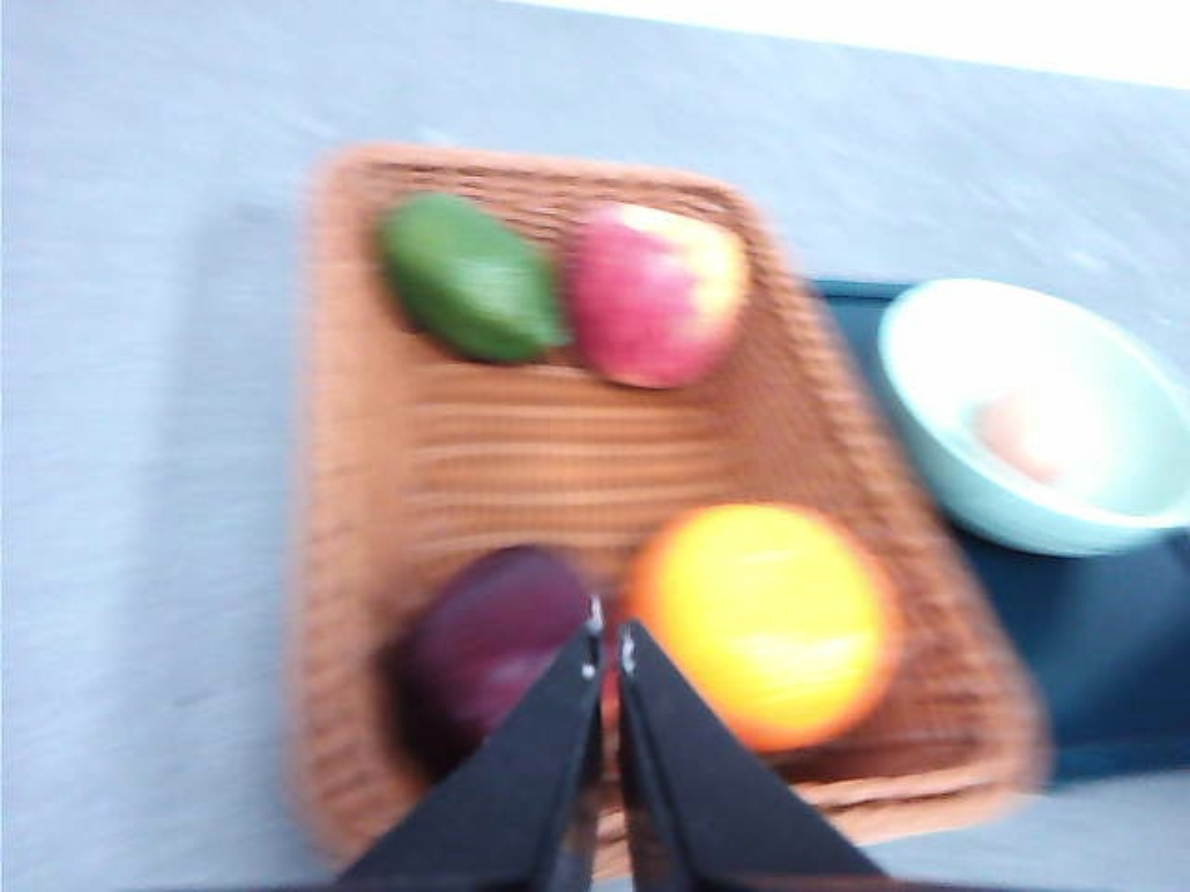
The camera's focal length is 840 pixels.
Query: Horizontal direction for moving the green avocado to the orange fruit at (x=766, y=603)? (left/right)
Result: Right
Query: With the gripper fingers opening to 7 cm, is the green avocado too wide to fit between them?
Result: No
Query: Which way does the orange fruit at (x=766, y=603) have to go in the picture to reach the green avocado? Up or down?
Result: Up
